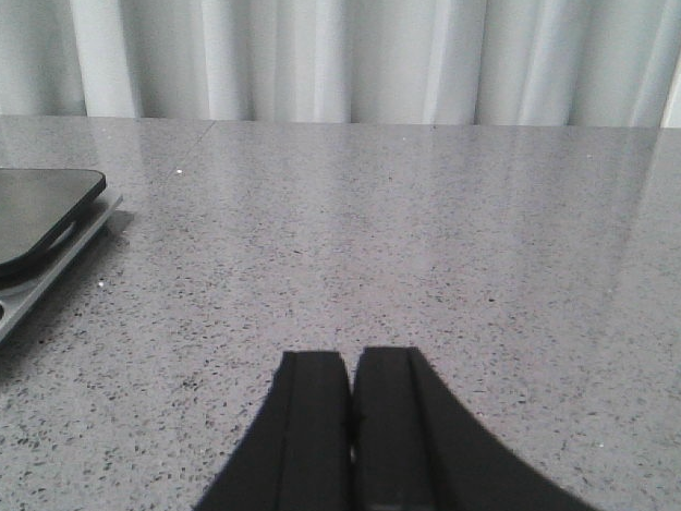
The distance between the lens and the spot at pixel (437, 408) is 8.5 cm.
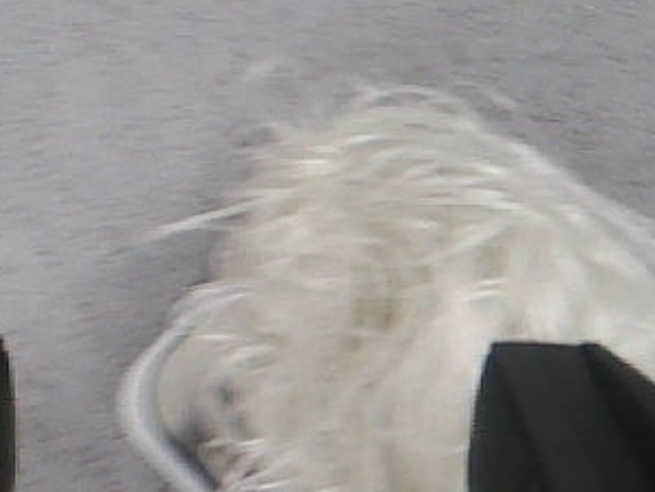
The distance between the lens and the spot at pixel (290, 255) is 36.8 cm.
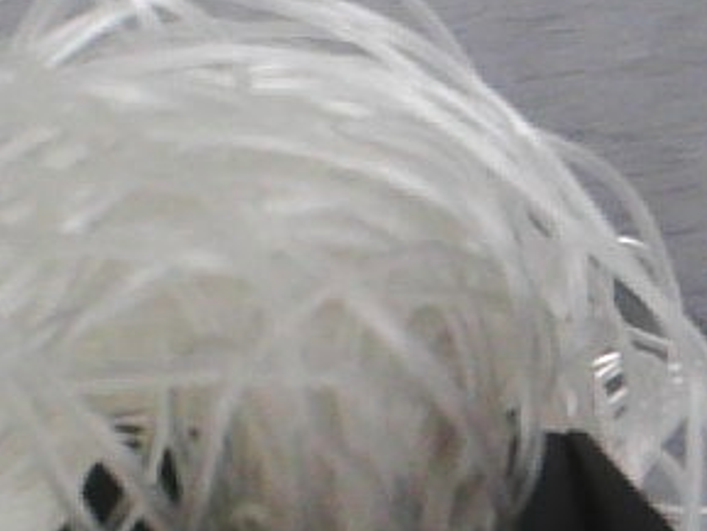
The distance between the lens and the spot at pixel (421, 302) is 10.5 cm.
